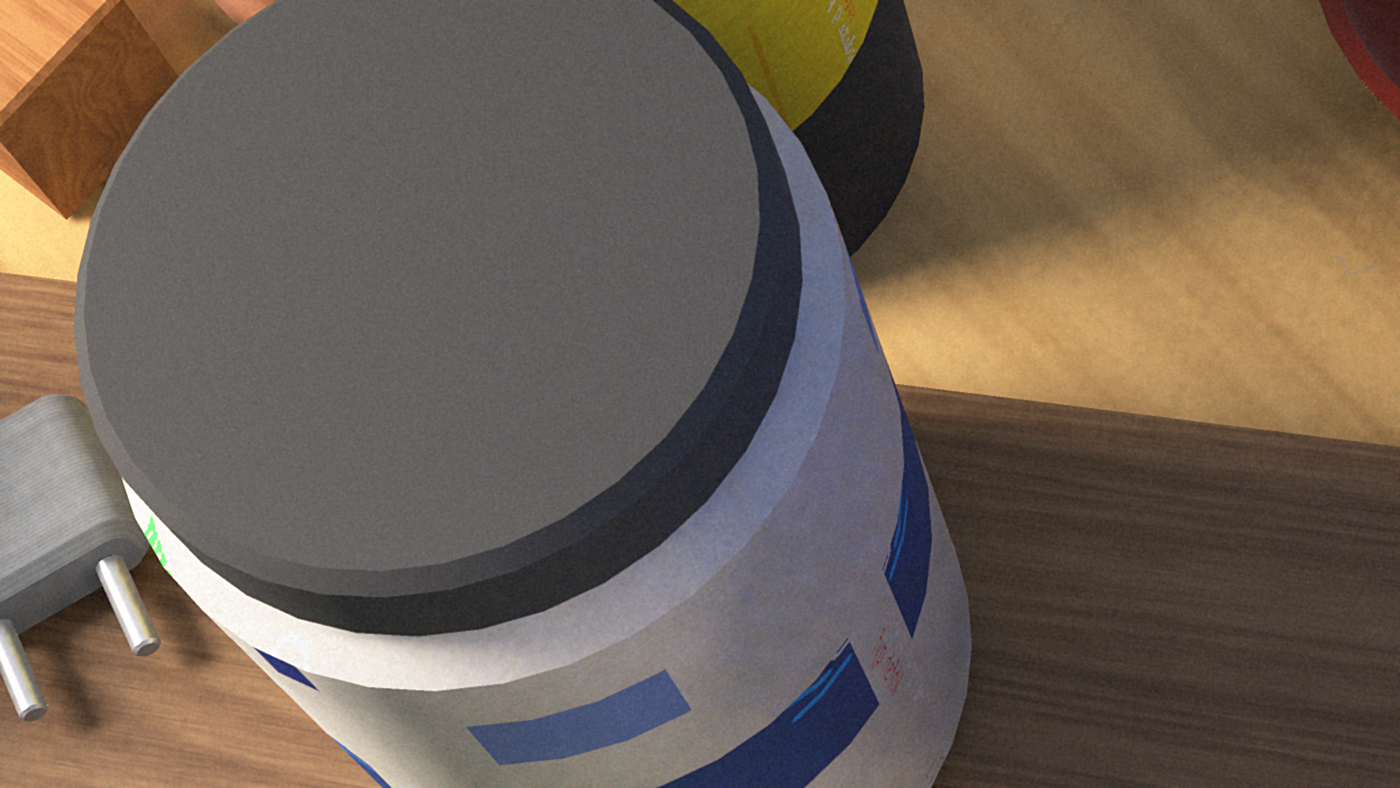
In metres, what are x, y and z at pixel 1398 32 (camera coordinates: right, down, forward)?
(0.101, -0.053, 0.421)

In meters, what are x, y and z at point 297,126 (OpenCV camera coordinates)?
(-0.043, -0.029, 0.311)

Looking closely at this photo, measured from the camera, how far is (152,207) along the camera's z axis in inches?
12.21

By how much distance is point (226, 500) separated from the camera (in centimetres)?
29.3

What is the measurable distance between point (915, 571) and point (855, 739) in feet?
0.07

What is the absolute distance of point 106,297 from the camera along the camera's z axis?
1.005 feet

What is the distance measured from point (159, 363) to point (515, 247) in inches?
1.54

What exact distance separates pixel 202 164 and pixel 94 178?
0.17 metres

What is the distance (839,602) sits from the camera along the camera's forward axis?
0.33 metres

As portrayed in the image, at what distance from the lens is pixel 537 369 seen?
29.1cm

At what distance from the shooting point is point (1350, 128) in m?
0.43

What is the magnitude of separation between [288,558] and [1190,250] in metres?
0.18

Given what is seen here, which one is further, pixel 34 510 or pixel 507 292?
pixel 34 510

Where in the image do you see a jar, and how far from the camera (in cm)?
[522,404], 29.0 cm

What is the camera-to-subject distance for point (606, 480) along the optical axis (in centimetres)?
28.4

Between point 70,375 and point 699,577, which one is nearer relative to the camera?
point 699,577

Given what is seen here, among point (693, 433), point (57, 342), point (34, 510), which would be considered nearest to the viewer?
point (693, 433)

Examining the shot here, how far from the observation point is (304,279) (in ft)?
0.99
